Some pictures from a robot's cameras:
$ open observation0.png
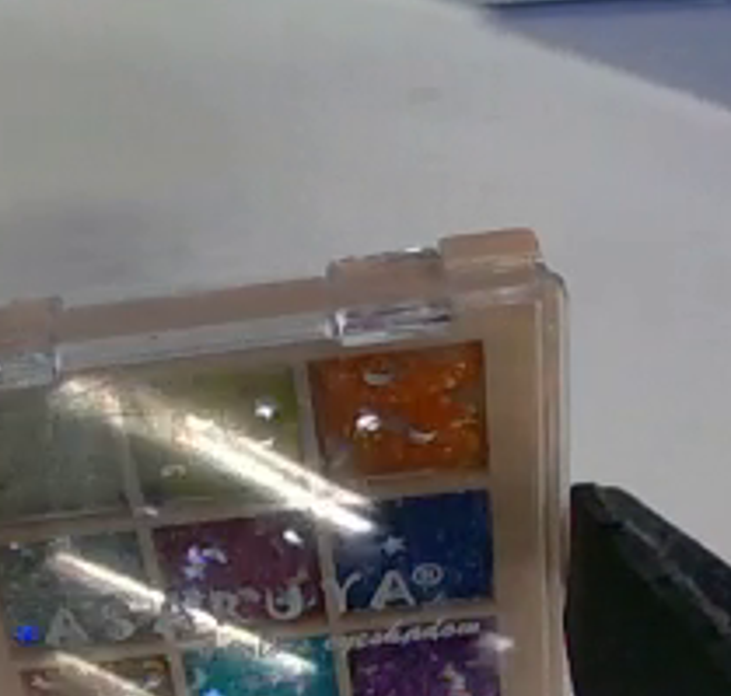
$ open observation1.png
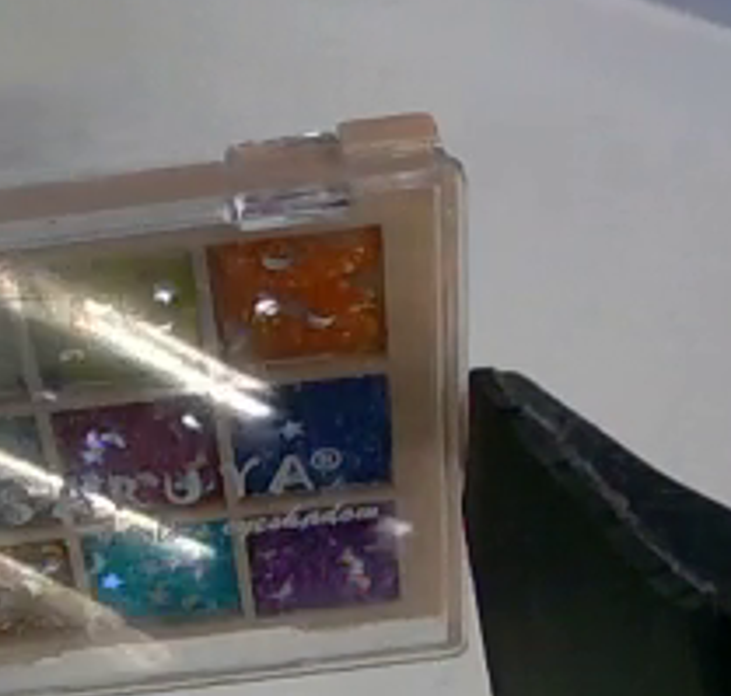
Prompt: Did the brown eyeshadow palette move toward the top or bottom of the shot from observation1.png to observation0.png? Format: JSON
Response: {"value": "bottom"}

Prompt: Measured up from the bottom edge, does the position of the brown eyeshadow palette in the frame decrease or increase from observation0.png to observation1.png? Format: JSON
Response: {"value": "increase"}

